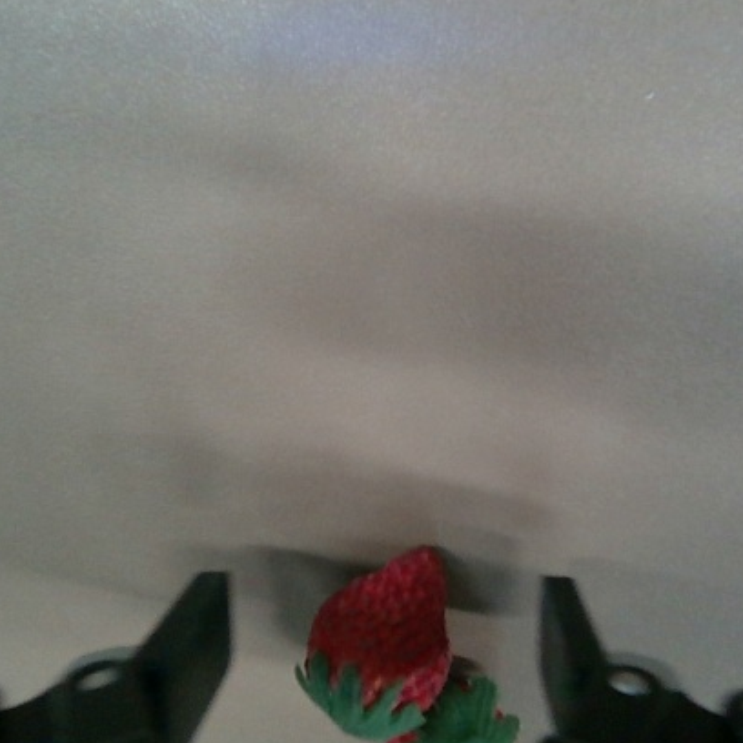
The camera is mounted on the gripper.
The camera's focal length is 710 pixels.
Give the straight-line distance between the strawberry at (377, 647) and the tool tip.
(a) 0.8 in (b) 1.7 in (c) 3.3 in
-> (a) 0.8 in
